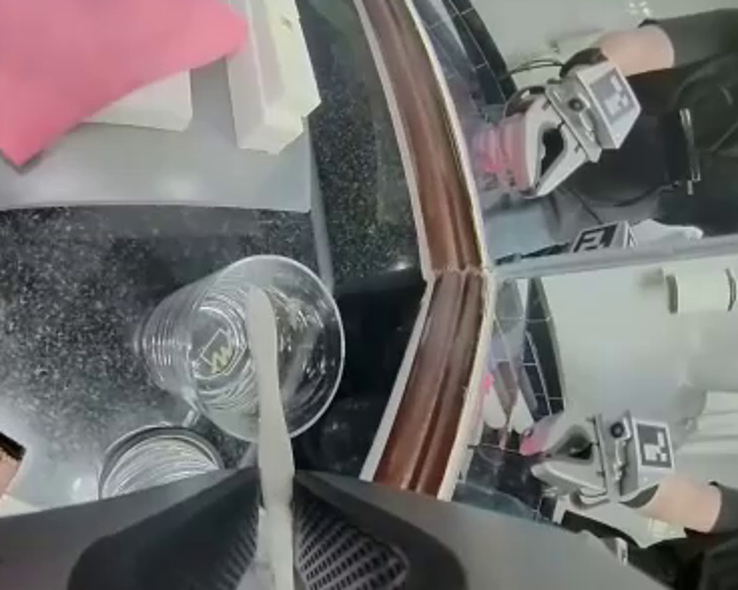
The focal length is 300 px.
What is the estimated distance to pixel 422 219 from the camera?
0.204 m

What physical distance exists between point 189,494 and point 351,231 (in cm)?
21.2

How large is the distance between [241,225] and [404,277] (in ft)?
0.403

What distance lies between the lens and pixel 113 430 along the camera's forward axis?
0.120 meters

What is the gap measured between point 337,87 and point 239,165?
0.422 feet

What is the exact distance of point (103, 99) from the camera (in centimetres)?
8.7

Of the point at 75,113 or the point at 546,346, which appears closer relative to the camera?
the point at 75,113

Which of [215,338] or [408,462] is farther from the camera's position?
[215,338]

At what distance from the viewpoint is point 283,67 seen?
0.147 meters

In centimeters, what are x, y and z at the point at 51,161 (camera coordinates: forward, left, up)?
(8.5, 14.0, 6.8)

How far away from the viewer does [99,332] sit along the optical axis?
0.402 ft

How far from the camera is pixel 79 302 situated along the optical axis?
115mm

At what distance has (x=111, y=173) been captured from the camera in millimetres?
110

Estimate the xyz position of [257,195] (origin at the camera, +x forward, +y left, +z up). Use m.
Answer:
(0.180, 0.068, 0.065)

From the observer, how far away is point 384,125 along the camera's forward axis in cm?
21.5

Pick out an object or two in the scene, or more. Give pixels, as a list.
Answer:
- white toothbrush (263, 398)
- clear glass cup (173, 344)

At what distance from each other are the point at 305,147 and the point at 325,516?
220 mm

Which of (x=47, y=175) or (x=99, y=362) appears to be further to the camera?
(x=99, y=362)
